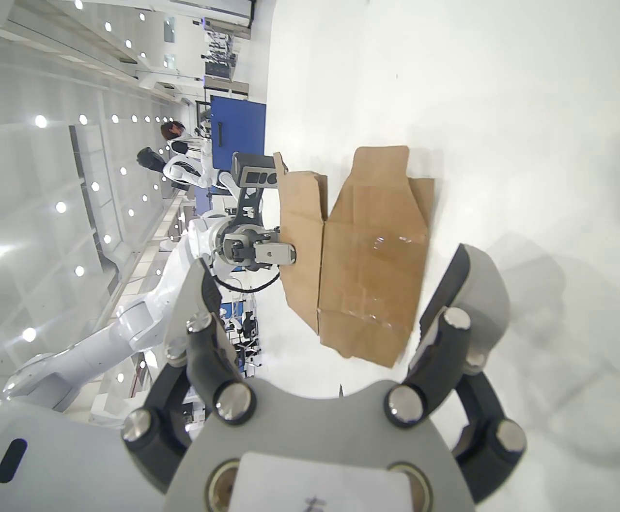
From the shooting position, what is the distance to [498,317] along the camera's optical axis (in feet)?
0.241

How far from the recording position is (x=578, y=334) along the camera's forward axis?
91mm

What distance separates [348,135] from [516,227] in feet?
0.623

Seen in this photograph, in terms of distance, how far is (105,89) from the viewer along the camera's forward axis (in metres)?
4.504

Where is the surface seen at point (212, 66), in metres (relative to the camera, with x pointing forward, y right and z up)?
(5.119, -2.491, 4.192)

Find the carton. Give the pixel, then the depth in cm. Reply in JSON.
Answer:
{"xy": [373, 252], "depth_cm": 17.4}

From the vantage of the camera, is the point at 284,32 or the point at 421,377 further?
the point at 284,32

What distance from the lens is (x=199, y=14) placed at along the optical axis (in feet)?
14.260

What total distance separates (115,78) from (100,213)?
2.999m

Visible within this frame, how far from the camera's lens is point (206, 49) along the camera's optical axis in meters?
5.116

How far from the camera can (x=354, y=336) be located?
0.649 ft

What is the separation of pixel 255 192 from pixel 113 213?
6609 mm

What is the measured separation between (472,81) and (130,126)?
24.251 ft

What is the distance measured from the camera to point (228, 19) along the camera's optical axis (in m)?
4.469

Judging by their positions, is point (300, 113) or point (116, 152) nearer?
point (300, 113)

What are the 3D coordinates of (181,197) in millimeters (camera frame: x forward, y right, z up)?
(5541, -3370, 1221)

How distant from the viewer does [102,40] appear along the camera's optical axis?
4.014 m

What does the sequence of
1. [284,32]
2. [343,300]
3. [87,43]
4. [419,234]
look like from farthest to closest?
[87,43] > [284,32] > [343,300] > [419,234]
